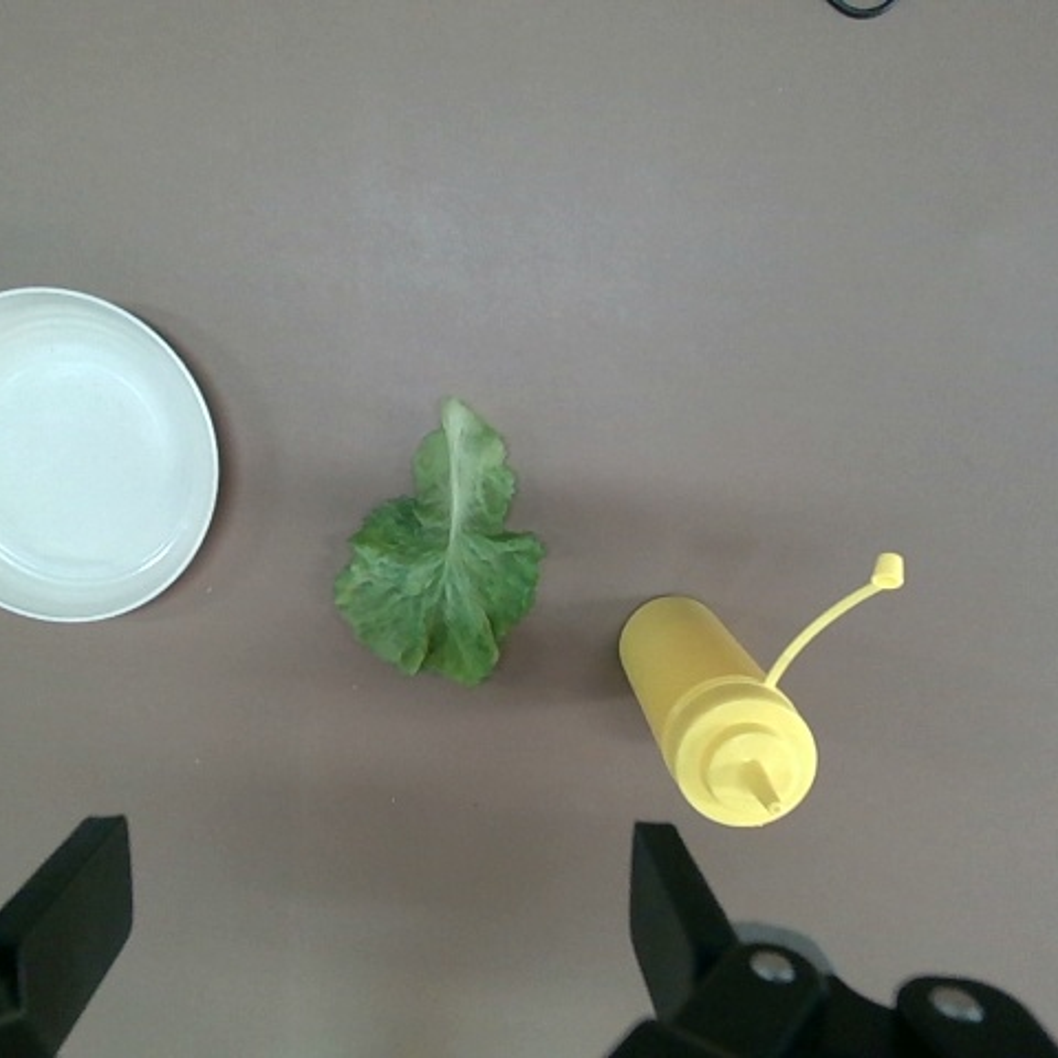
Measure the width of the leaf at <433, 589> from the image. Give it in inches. 4.3 in
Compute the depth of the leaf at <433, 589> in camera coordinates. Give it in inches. 20.4 in
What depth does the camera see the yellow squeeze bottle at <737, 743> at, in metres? 0.362 m
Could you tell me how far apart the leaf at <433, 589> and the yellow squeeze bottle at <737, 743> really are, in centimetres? 21.2 cm
